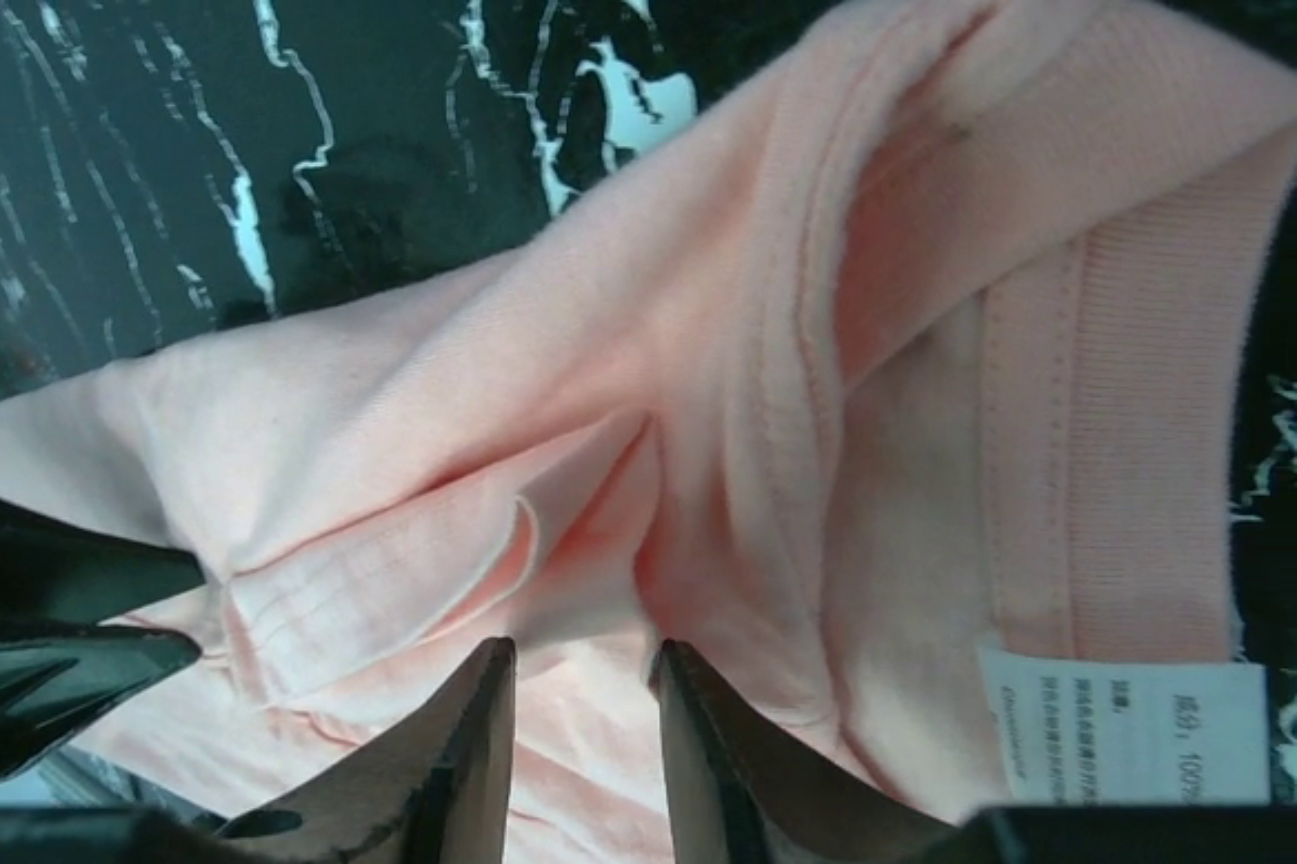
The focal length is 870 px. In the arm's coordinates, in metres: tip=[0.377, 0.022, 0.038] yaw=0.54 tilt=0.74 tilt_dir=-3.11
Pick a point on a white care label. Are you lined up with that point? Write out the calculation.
White care label: pixel (1091, 731)
Spot straight below the gripper: (633, 618)
Offset right in the image ≈ 0.073 m
Offset up in the image ≈ 0.005 m (measured parallel to the ground, though from here the point appears below the landing spot)
Image right, in the arm's axes = (cos(yaw), sin(yaw)) = (cos(0.54), sin(0.54)) = (0.858, 0.514)
Image up, in the arm's axes = (-sin(yaw), cos(yaw)) = (-0.514, 0.858)
Move = offset right × image right + offset up × image up = 0.073 × (0.858, 0.514) + 0.005 × (-0.514, 0.858) = (0.060, 0.042) m
New position = tip + move = (0.377, 0.022) + (0.060, 0.042) = (0.437, 0.064) m
Length of the move = √(0.060² + 0.042²) = 0.073 m
Lined up (within 0.02 m)? 0.073 ≥ 0.02, so no
